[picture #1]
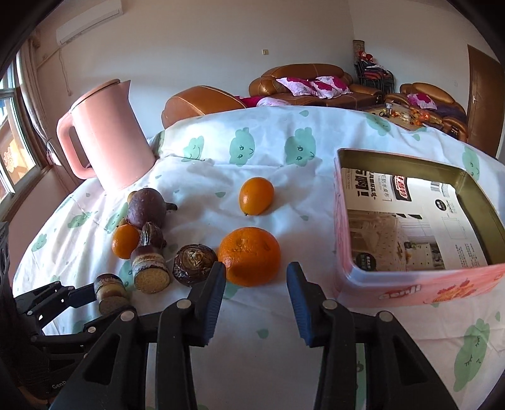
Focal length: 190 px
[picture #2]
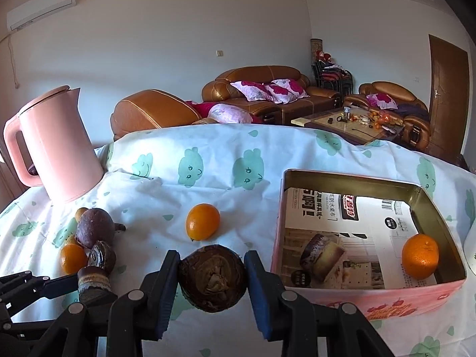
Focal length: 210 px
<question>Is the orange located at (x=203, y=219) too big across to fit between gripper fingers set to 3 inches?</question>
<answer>No</answer>
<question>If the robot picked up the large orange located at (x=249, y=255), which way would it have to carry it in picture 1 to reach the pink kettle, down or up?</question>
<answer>Up</answer>
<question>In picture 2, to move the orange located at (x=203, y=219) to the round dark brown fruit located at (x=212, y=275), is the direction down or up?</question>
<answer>Down</answer>
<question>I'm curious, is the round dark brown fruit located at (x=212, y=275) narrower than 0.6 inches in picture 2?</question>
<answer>No</answer>
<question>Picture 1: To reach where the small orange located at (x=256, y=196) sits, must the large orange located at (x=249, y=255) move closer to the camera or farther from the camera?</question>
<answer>Farther</answer>
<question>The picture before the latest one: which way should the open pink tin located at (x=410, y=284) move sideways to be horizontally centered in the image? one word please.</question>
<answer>Left</answer>
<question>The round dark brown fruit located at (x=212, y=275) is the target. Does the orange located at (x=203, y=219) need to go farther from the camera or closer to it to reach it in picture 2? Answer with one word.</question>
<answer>Closer</answer>
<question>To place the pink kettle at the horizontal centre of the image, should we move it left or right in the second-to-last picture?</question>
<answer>Right</answer>
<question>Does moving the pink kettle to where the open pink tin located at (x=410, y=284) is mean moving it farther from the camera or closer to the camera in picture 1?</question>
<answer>Closer</answer>
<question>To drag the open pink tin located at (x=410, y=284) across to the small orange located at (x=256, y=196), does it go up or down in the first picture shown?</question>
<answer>Up</answer>
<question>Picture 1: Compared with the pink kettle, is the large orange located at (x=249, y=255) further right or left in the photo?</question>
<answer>Right</answer>
